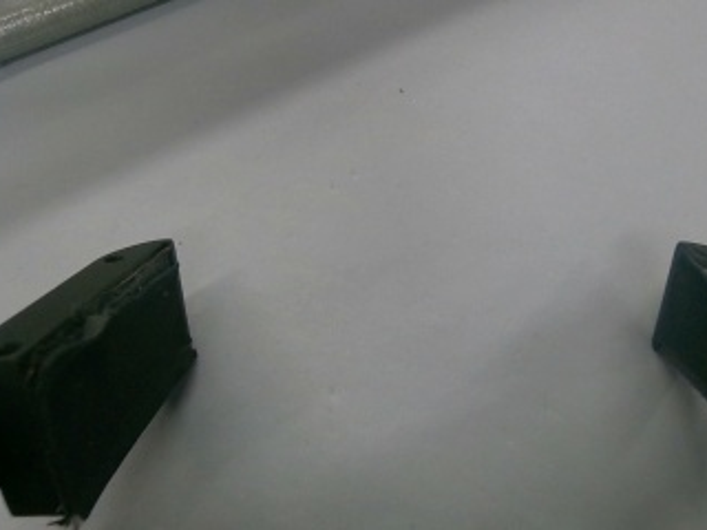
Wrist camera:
**Estimate the camera's range to point (681,193).
Options: 5.8 centimetres | 19.8 centimetres | 10.7 centimetres**
10.7 centimetres

**Estimate the camera's range to point (301,215).
Options: 11.0 centimetres | 17.3 centimetres**
11.0 centimetres

**Estimate the camera's range to point (115,506).
Options: 8.9 centimetres | 4.4 centimetres**
8.9 centimetres

**Estimate the camera's range to point (193,372).
Options: 5.8 centimetres | 9.8 centimetres**
9.8 centimetres

**Estimate the camera's range to point (317,301).
Options: 20.9 centimetres | 10.2 centimetres**
10.2 centimetres

